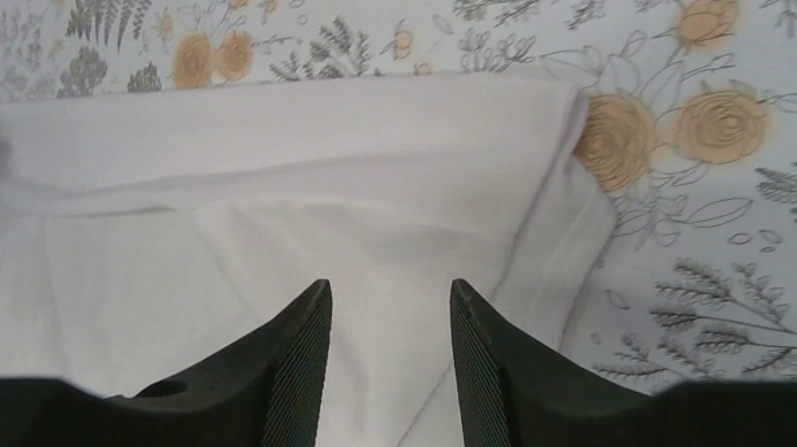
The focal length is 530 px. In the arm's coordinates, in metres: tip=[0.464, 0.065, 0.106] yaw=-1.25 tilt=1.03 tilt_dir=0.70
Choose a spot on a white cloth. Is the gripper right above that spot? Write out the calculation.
White cloth: at (144, 227)
Where the gripper would land: (503, 277)
Offset right in the image ≈ -0.258 m
Offset up in the image ≈ 0.028 m
Image right, in the arm's axes = (cos(yaw), sin(yaw)) = (cos(-1.25), sin(-1.25)) = (0.315, -0.949)
Image up, in the arm's axes = (-sin(yaw), cos(yaw)) = (0.949, 0.315)
Move = offset right · image right + offset up · image up = -0.258 · (0.315, -0.949) + 0.028 · (0.949, 0.315) = (-0.055, 0.254) m
Goal = tip + move = (0.464, 0.065) + (-0.055, 0.254) = (0.409, 0.319) m
Length of the move = √((-0.055)² + 0.254²) = 0.260 m
Lined up (within 0.02 m)? 0.260 ≥ 0.02, so no
